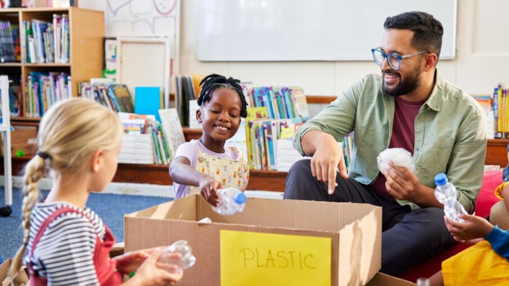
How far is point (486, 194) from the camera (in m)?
2.527
